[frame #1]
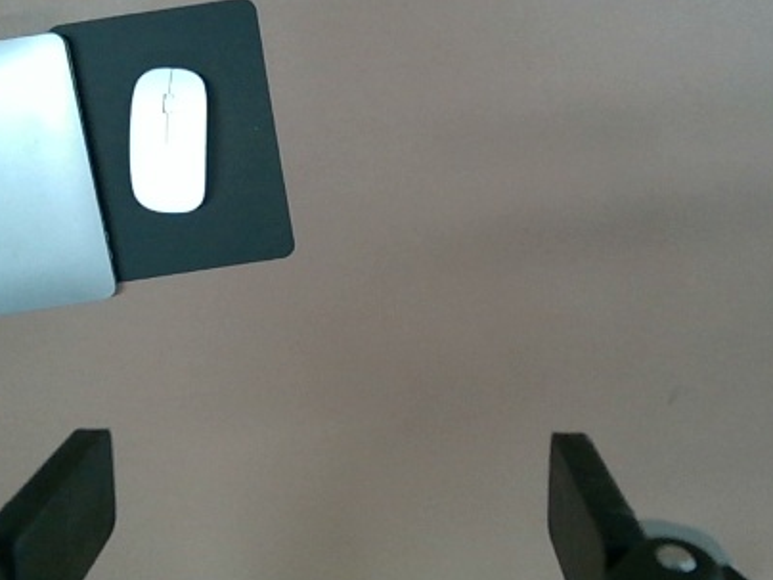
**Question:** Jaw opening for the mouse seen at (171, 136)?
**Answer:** Approx. 6.0 cm

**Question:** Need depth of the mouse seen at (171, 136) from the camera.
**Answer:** Approx. 56.7 cm

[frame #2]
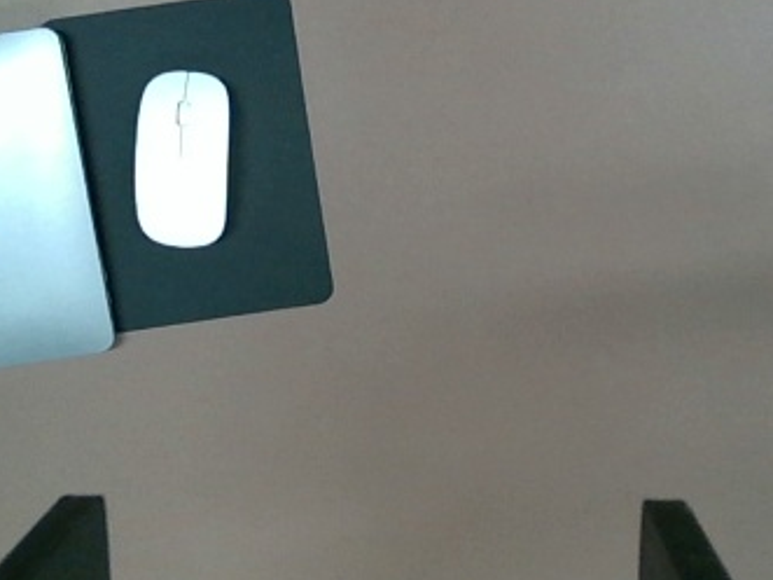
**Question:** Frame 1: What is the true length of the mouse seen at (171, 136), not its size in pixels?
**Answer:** Approx. 11.3 cm

